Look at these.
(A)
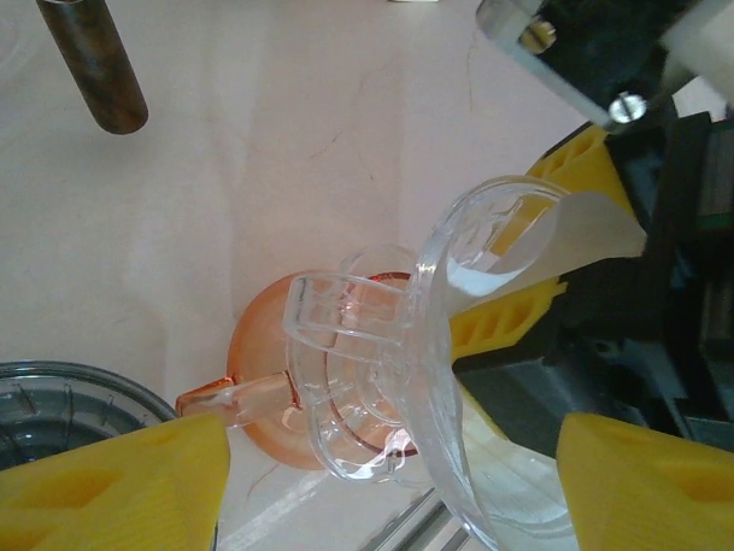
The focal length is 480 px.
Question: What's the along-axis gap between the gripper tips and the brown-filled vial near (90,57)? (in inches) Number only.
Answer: 4.7

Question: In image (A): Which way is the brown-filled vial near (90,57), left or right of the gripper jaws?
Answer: left

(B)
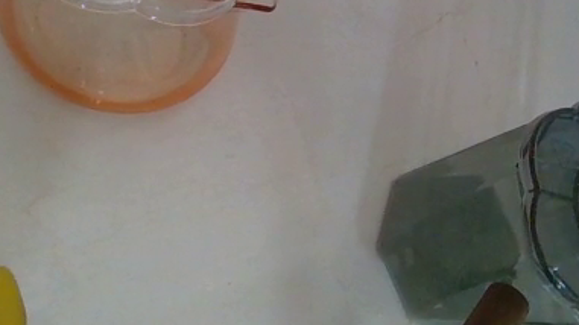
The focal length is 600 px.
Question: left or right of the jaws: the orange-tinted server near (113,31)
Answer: left

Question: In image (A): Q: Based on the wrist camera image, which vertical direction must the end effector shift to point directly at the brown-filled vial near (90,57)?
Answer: up

